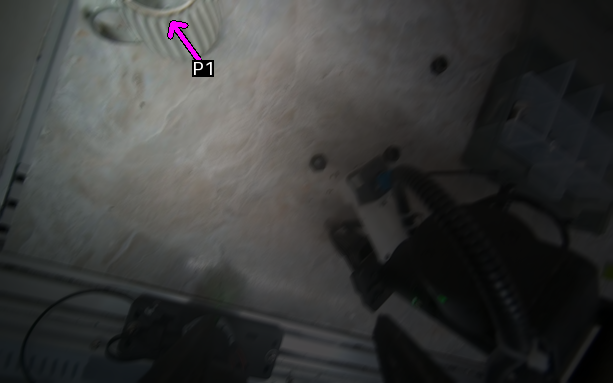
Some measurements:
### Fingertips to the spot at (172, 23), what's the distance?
263 mm.

